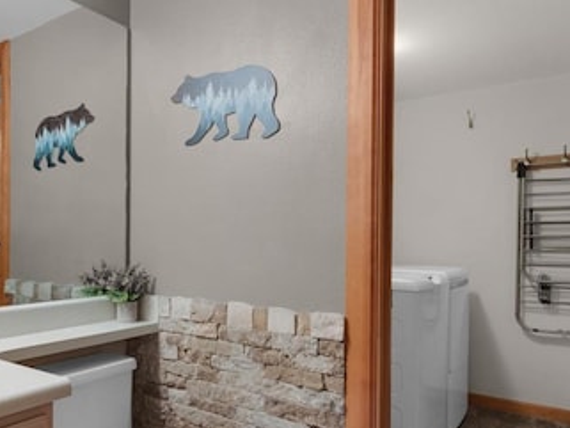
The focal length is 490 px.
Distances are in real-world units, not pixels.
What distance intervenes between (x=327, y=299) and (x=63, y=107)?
4.25 ft

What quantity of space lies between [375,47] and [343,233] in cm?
59

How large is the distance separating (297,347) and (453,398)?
2025mm

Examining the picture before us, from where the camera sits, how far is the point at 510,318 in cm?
398

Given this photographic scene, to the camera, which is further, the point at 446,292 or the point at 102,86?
the point at 446,292

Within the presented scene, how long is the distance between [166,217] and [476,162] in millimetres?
2880

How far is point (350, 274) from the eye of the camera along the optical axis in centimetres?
164

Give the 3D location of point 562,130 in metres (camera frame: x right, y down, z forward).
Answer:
(1.82, -0.55, 3.91)

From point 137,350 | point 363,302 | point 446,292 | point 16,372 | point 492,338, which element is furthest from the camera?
point 492,338

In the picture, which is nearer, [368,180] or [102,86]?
[368,180]

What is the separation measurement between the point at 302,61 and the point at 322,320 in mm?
884

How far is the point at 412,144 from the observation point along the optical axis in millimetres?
4351

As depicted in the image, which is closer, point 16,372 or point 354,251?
point 16,372

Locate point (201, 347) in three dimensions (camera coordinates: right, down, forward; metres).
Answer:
(-0.33, 0.53, 1.87)

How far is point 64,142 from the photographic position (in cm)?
190

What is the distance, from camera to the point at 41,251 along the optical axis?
177 centimetres

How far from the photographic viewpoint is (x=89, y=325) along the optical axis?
1.85 m

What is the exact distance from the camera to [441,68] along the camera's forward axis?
3686mm

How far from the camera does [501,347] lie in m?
3.99

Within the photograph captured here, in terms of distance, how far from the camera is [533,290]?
3945 mm

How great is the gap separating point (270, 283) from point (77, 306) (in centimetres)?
79

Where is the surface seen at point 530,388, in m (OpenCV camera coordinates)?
(1.70, 1.27, 3.90)

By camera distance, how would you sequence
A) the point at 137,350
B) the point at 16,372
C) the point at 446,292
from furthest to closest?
the point at 446,292 > the point at 137,350 > the point at 16,372
